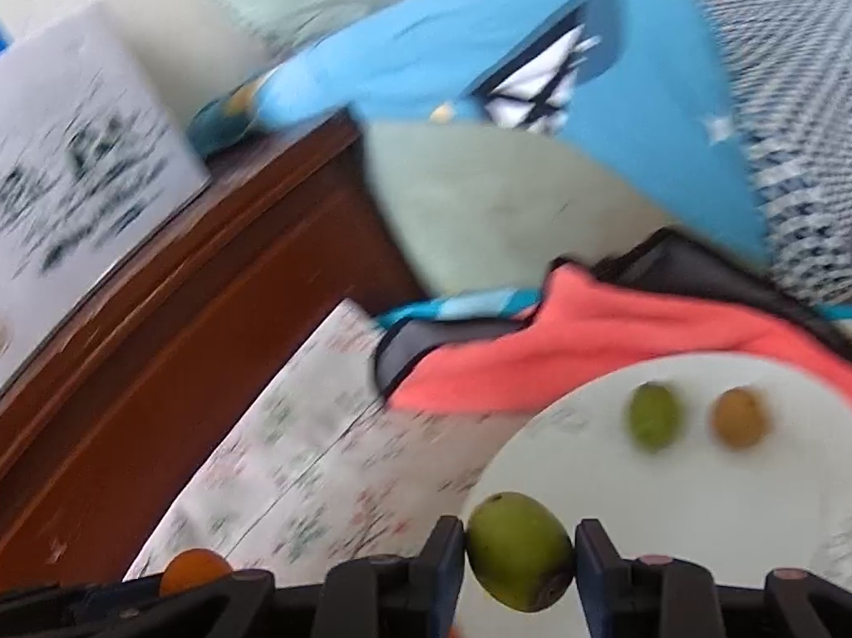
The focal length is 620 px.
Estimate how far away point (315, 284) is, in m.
0.481
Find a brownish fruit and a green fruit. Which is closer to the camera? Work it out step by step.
Brownish fruit: at (738, 422), depth ≈ 27.1 cm
Green fruit: at (521, 553), depth ≈ 13.3 cm
Depths: 13.3 < 27.1
Answer: green fruit
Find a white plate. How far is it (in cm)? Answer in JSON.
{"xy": [812, 497], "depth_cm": 24.2}
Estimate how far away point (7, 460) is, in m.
0.292
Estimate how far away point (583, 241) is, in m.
0.422
